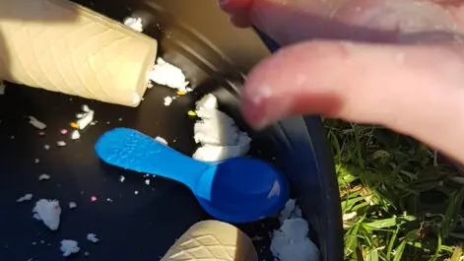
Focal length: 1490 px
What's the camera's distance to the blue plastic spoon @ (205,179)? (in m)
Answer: Maybe 0.470 metres.
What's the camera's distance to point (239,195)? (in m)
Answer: Maybe 0.469 metres.
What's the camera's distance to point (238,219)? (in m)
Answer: Maybe 0.468 metres.
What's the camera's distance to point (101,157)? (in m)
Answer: Maybe 0.477 metres.
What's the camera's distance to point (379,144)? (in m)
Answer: Maybe 0.516 metres.
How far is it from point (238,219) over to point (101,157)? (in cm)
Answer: Estimated: 5.0 centimetres.
